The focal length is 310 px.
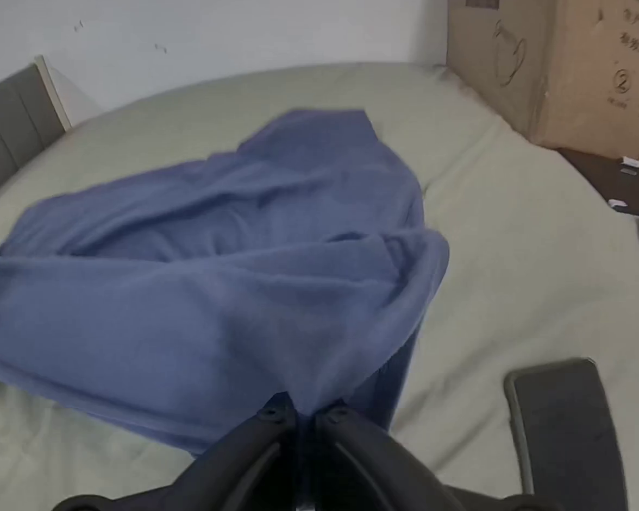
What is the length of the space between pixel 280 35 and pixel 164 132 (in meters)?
0.544

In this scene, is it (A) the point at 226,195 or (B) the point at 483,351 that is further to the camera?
(A) the point at 226,195

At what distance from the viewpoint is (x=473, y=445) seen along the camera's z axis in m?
0.131

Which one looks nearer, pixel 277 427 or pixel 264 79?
pixel 277 427

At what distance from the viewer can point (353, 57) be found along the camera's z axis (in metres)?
0.825

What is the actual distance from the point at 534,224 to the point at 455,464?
226mm

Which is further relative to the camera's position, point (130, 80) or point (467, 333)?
point (130, 80)

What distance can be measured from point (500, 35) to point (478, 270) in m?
0.503

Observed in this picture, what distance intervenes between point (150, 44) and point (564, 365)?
1.266 m

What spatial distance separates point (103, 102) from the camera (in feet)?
3.098

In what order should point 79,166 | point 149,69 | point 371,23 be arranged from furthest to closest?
point 149,69, point 371,23, point 79,166

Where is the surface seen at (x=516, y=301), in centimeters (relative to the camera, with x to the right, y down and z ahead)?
(14.2, 3.1, 19.2)

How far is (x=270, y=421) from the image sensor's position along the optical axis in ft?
0.277

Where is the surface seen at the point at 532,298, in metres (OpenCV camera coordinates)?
(0.157, 0.030, 0.192)

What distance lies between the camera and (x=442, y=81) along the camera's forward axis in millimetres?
621

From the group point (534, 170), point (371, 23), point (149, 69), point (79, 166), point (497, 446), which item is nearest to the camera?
point (497, 446)

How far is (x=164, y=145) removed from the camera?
0.465m

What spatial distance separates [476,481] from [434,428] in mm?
39

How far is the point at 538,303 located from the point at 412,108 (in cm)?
40.2

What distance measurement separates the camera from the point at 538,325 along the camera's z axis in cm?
17.5

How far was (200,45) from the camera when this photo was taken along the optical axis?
31.99 inches

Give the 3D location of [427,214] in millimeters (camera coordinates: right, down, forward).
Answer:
(97, -37, 265)

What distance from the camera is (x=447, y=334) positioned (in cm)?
18.1
